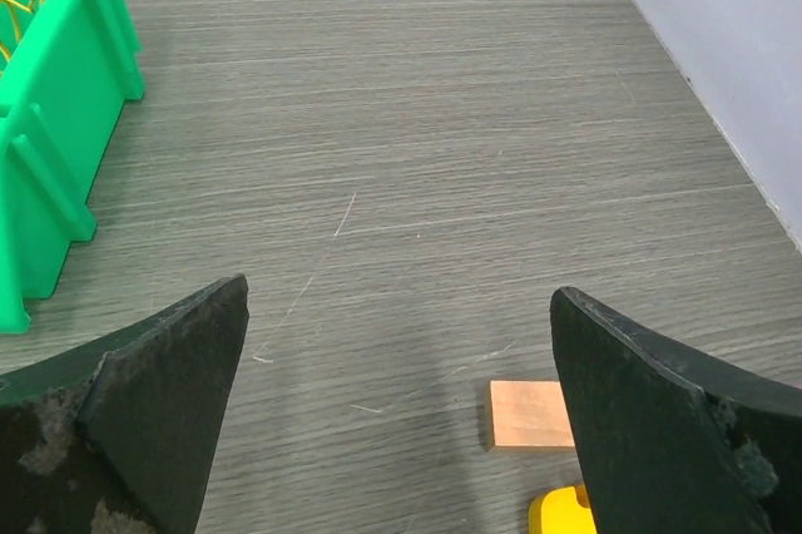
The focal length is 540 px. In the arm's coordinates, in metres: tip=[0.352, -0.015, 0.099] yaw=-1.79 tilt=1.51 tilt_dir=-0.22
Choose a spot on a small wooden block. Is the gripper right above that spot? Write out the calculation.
Small wooden block: pixel (526, 405)
Spot straight below the gripper: (378, 400)
Gap right in the image ≈ 0.057 m
Gap up in the image ≈ -0.004 m
Image right, in the arm's axes = (cos(yaw), sin(yaw)) = (cos(-1.79), sin(-1.79)) = (-0.217, -0.976)
Image up, in the arm's axes = (-sin(yaw), cos(yaw)) = (0.976, -0.217)
Move = gap right * image right + gap up * image up = 0.057 * (-0.217, -0.976) + (-0.004) * (0.976, -0.217) = (-0.016, -0.055) m
Target = tip + move = (0.352, -0.015) + (-0.016, -0.055) = (0.336, -0.070) m
Length of the move = sqrt((-0.016)^2 + (-0.055)^2) = 0.057 m
Lined up (within 0.02 m)? 0.057 >= 0.02, so no
